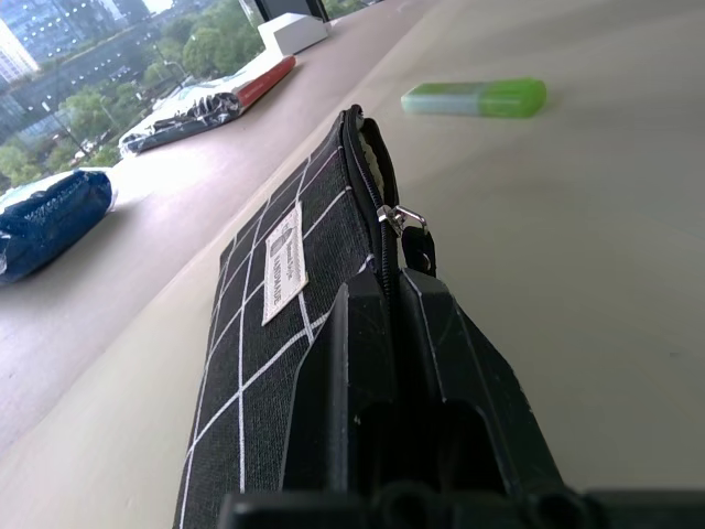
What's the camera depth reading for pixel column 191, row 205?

38.0 cm

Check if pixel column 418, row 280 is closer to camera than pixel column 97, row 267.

yep

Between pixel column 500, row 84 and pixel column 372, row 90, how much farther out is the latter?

12.8 cm

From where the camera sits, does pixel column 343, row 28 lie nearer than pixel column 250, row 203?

nope

